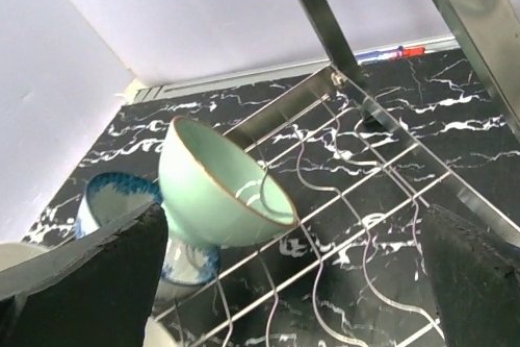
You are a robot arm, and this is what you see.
(1) how far ahead along the gripper direction is the pale green bowl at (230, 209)
Solution: 8.6 cm
(2) Checking alignment with the pale green bowl: does the arm go left or right?
Solution: Left
